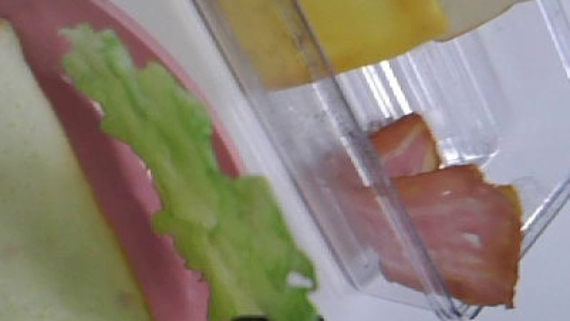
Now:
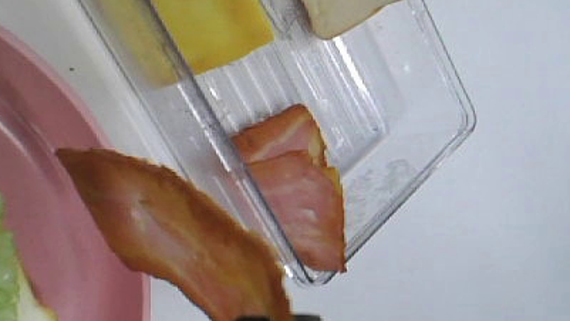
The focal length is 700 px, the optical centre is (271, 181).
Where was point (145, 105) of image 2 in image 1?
[257, 111]
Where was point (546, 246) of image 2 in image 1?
out of view
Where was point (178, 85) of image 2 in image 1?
[313, 86]
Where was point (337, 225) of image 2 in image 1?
[510, 253]
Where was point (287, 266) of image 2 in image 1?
[430, 297]
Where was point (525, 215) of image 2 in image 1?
out of view
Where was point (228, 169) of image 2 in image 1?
[366, 183]
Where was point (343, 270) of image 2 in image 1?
[508, 304]
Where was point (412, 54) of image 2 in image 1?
[533, 60]
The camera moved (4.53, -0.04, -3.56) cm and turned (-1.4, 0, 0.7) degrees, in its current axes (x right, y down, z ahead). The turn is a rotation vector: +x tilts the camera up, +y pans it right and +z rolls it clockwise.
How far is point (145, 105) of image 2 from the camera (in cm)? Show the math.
Same point in image 1: (257, 111)
Lens distortion: small
With the camera's turn undone = (257, 111) rotated by (1.4, 0, -0.7) degrees = (256, 94)
Parallax in x = 256 - 145 = 111 px
Pixels from centre = 256 - 271 = -15 px
Depth = (focal length * move right - pixels from centre * move ahead) / parallax = (700 * 4.53 - (-15) * (-3.56)) / 111 = (3171 - 53.4) / 111 = 3117.6 / 111 = 28.1 cm
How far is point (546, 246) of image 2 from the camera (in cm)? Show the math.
Same point in image 1: out of view, so can't triangulate
Depth: about 45.1 cm
